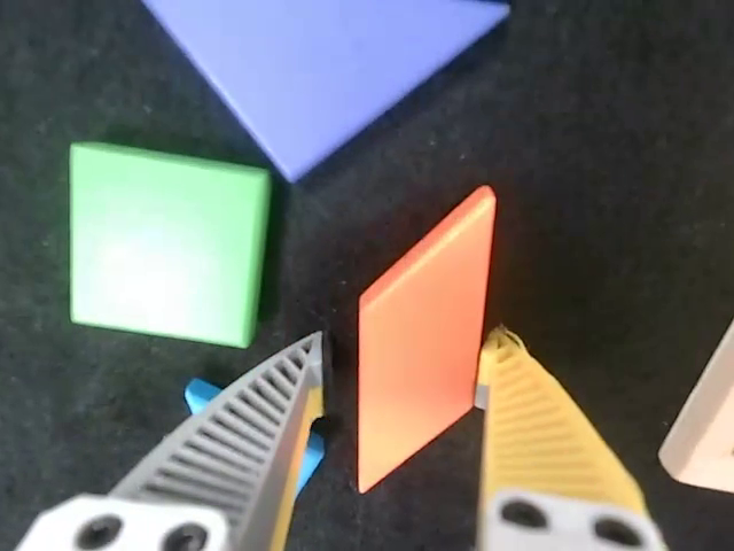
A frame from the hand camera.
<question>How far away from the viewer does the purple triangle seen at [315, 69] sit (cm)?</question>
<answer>About 8.8 centimetres.</answer>
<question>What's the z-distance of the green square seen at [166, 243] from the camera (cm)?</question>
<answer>About 9.5 centimetres.</answer>
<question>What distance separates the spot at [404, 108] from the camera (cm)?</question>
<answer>About 9.7 centimetres.</answer>
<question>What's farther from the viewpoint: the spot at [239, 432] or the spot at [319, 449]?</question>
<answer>The spot at [319, 449].</answer>
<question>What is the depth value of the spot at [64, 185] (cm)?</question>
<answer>About 10.1 centimetres.</answer>
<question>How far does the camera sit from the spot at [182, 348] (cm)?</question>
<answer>About 11.4 centimetres.</answer>
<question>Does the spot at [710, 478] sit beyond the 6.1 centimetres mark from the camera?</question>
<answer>Yes.</answer>
